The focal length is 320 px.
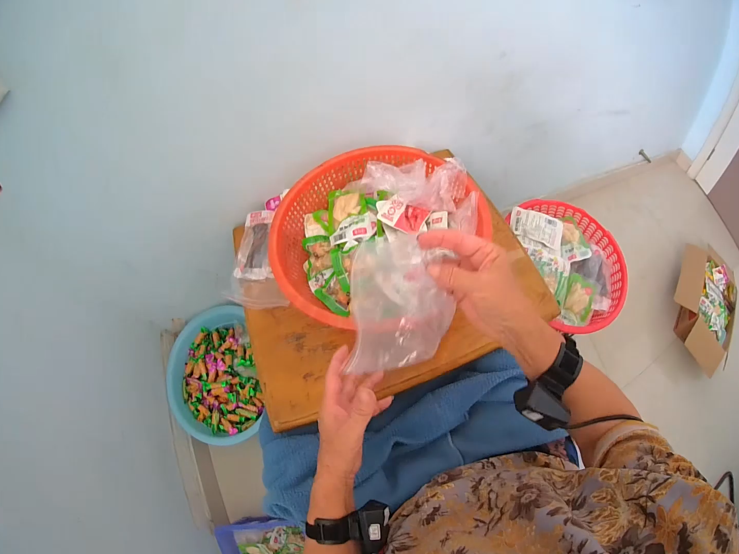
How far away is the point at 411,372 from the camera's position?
1.830 ft

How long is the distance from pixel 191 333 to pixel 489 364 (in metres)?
1.02

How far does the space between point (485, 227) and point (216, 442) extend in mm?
991

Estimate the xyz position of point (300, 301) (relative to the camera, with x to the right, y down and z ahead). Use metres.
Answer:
(-0.106, 0.038, 0.483)

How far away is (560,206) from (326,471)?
0.88 meters

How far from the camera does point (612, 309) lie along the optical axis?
62.9cm

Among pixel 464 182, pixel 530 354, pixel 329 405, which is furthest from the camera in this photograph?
pixel 464 182

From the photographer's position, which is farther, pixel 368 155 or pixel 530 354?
pixel 368 155

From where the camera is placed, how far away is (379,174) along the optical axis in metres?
0.57

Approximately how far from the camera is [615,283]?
0.67 metres

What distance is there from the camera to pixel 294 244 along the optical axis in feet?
2.01

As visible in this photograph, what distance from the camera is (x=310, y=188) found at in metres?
0.62

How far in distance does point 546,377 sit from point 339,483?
257mm

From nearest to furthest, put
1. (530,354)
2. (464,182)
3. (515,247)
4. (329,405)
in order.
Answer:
(530,354) < (329,405) < (464,182) < (515,247)

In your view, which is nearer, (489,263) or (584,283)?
(489,263)

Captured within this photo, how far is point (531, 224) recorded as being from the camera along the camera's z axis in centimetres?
73.0

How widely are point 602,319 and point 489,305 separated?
22.52 inches

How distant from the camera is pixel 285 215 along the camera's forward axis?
0.58 m

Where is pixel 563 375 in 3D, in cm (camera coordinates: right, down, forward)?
(20.9, 10.4, 28.2)

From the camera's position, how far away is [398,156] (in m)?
0.63

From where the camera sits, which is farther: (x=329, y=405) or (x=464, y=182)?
(x=464, y=182)

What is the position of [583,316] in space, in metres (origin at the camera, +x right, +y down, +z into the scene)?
(0.526, 0.095, 0.647)

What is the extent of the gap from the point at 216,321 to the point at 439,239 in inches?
39.90
